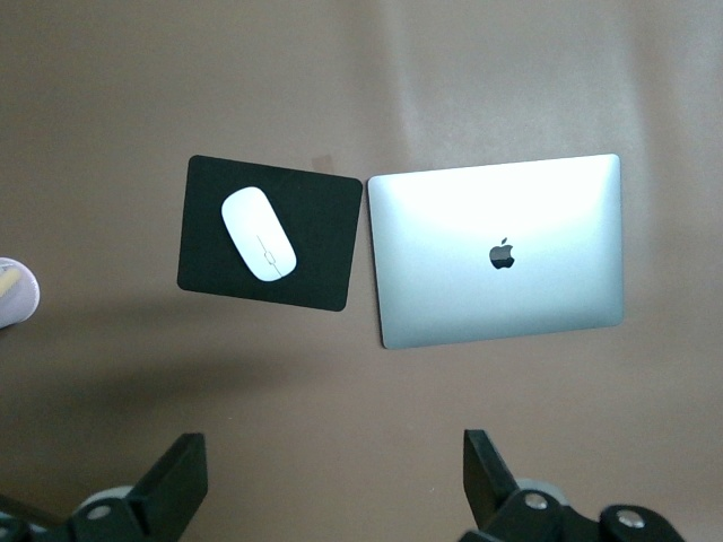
(1) Ignore everything else; how wide is the laptop? I need it in mm. A rough figure will do.
Solution: The laptop is roughly 211 mm across.
(2) Please, the length of the laptop? I need it in mm. A rough figure will do.
Solution: The overall length of the laptop works out to 301 mm.
(3) Where along the depth axis is the laptop, counting from the camera? I need it in mm. A rough figure will do.
Solution: The laptop sits 529 mm from the camera.
